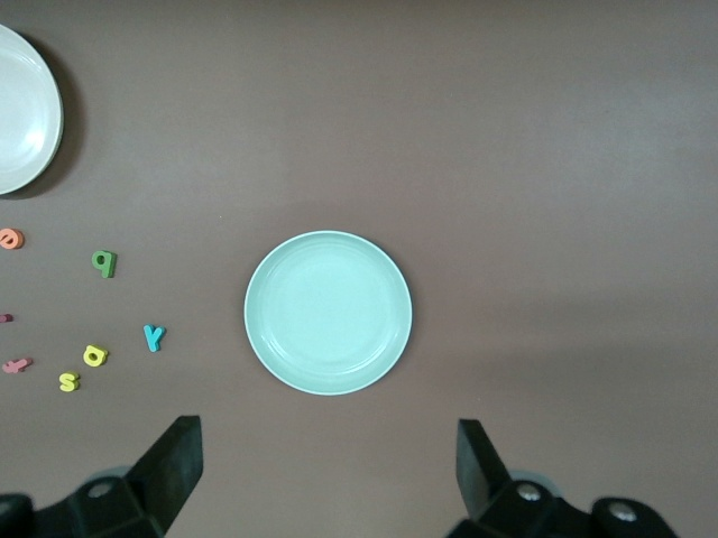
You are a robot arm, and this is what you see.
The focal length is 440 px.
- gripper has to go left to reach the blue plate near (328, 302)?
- yes
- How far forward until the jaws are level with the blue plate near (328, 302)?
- 14.5 inches
